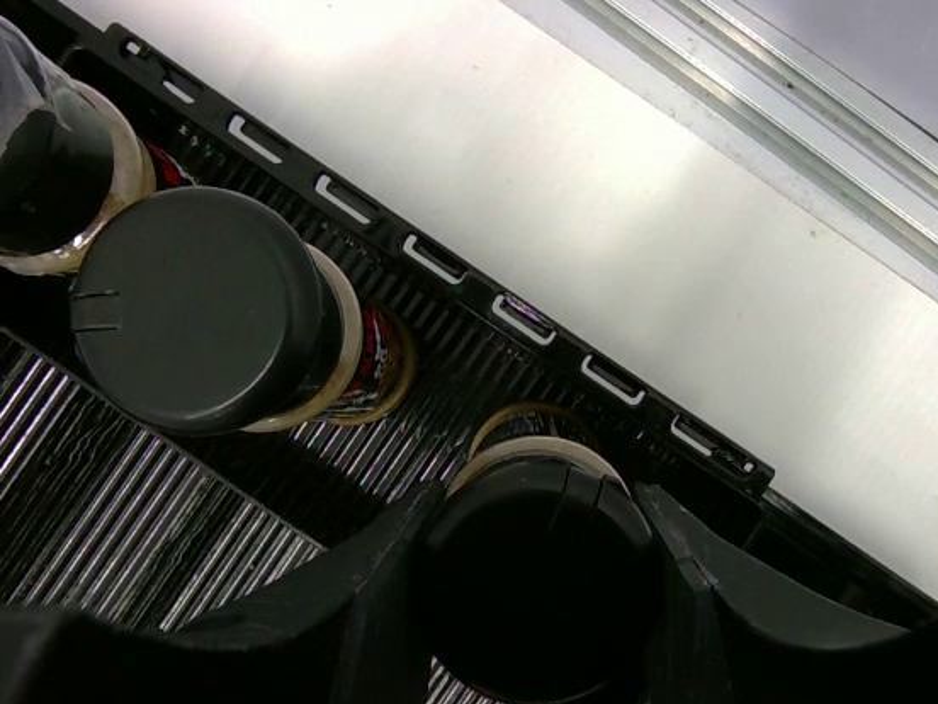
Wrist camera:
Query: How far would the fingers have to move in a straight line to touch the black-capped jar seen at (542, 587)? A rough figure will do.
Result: 4 centimetres
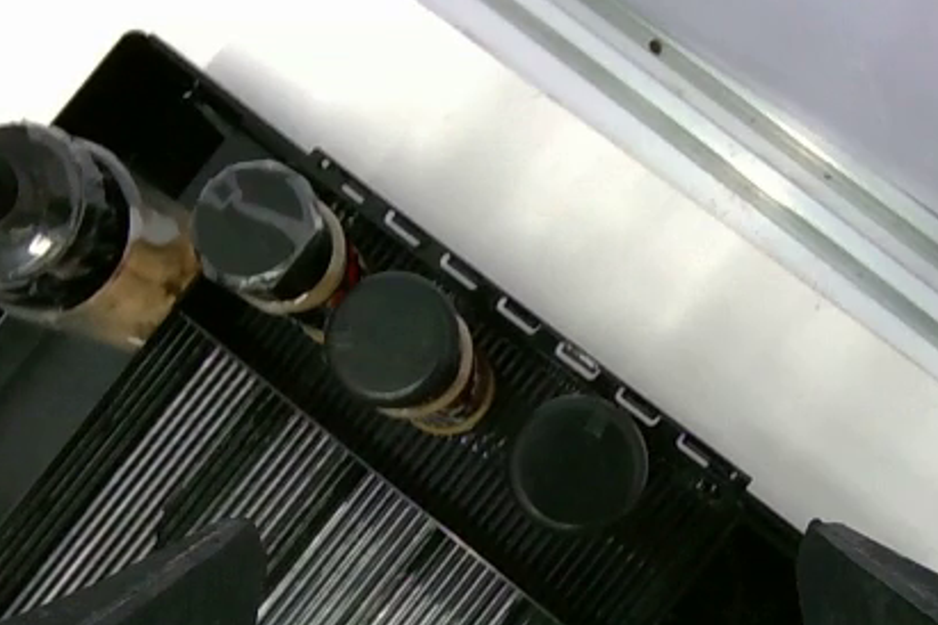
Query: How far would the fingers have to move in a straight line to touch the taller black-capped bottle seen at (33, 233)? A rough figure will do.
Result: 21 centimetres
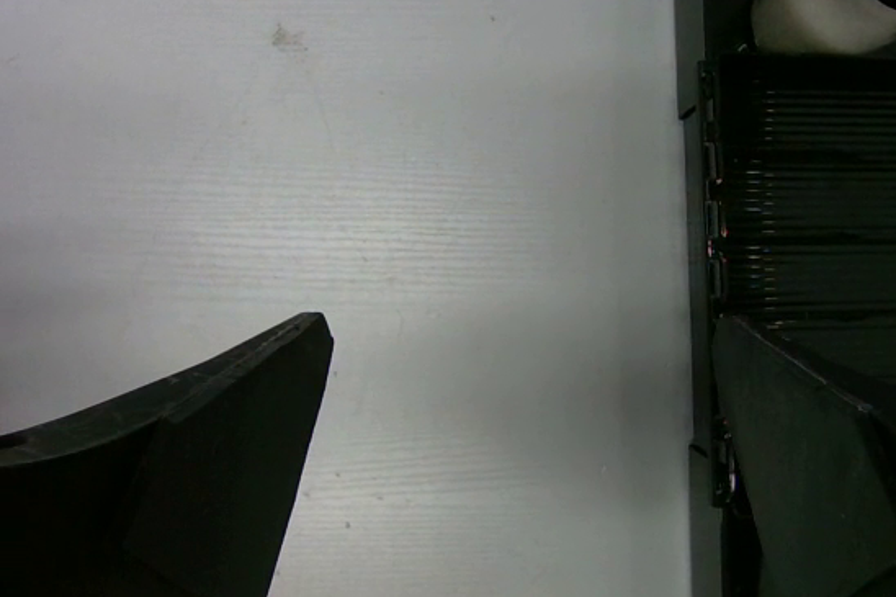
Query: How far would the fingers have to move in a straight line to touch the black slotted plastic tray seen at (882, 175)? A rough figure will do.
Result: 29 centimetres
